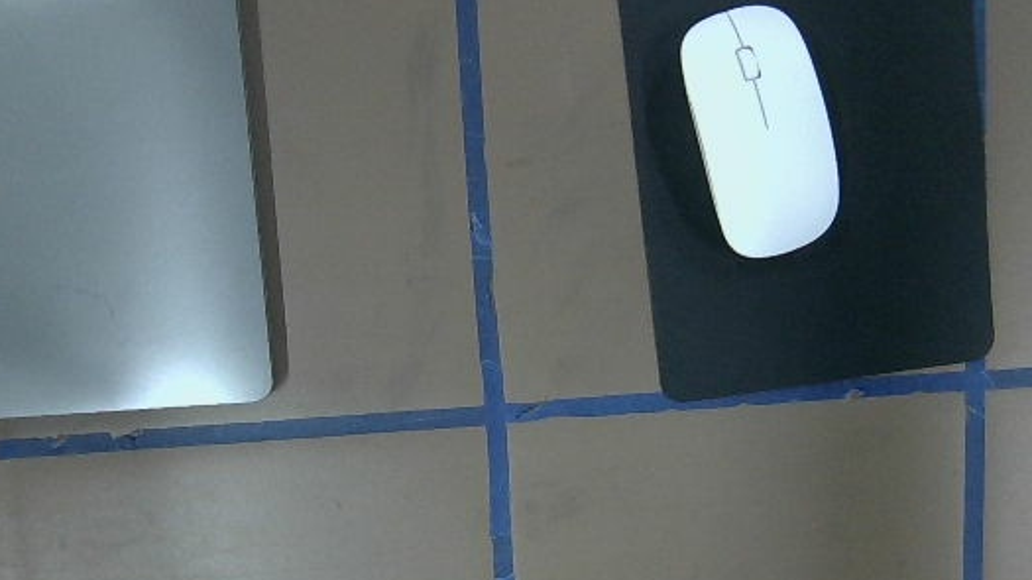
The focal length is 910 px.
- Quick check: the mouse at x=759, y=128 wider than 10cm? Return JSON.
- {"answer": false}
